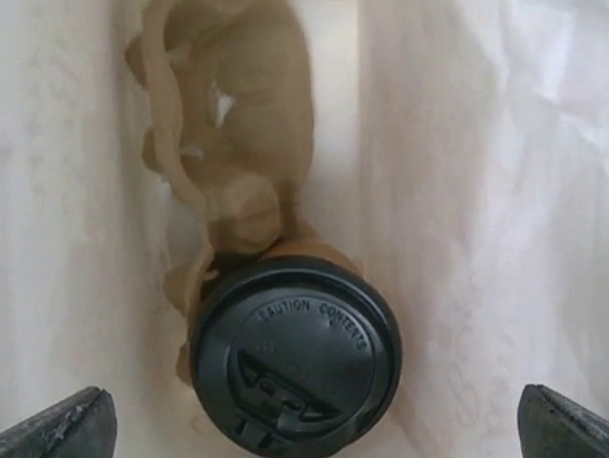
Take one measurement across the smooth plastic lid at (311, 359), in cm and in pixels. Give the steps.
Actual span: about 8.3 cm
Opposite edges: (192, 359), (400, 359)
Span in the image = 400 - 192 = 208 px
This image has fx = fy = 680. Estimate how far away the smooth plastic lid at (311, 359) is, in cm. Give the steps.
Distance = focal length * actual span / span in the image = 680 * 8.3 / 208 = 27.1 cm
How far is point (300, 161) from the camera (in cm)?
35.7
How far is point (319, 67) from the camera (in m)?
0.361
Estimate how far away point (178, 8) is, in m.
0.283
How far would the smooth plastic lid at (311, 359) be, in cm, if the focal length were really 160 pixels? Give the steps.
Distance = focal length * actual span / span in the image = 160 * 8.3 / 208 = 6.4 cm
